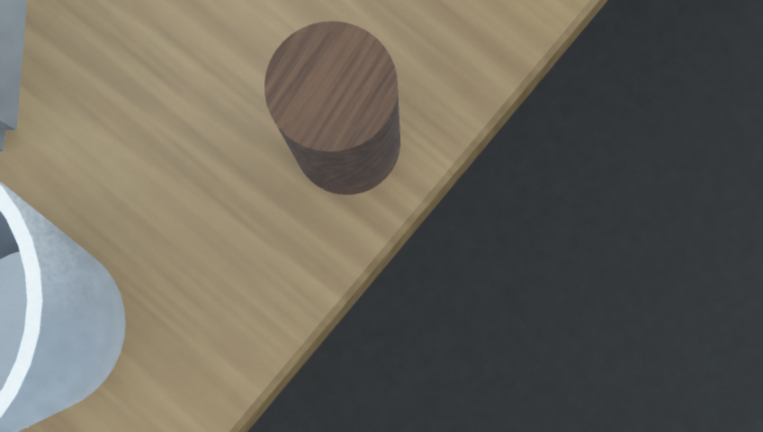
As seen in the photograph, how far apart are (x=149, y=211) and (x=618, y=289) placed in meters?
0.851

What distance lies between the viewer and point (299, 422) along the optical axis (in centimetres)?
111.1

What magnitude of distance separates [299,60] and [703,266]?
0.927 meters

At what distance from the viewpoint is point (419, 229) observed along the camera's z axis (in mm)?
1134

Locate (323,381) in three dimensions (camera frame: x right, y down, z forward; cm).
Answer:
(-5.9, 16.7, 111.6)

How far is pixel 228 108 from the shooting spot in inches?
13.19

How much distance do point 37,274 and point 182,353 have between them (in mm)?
109

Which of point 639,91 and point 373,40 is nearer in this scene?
point 373,40

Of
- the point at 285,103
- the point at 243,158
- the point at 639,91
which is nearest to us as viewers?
the point at 285,103

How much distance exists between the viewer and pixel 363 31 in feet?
0.877

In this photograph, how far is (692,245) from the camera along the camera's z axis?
3.689ft

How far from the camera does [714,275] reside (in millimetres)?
1120

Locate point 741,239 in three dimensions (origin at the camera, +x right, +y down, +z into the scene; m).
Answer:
(0.367, 0.024, 1.124)

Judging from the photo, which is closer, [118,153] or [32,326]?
[32,326]

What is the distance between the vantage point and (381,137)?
10.71 inches

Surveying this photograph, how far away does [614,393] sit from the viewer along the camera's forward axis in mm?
1107

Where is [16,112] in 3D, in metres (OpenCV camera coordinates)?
(-0.111, -0.032, 0.335)

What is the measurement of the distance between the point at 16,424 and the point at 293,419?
884 mm

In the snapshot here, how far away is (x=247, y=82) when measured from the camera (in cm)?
33.6

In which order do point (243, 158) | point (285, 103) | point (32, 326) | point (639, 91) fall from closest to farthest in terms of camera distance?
point (32, 326) < point (285, 103) < point (243, 158) < point (639, 91)

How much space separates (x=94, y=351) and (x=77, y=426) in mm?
51

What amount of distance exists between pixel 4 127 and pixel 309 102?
117mm
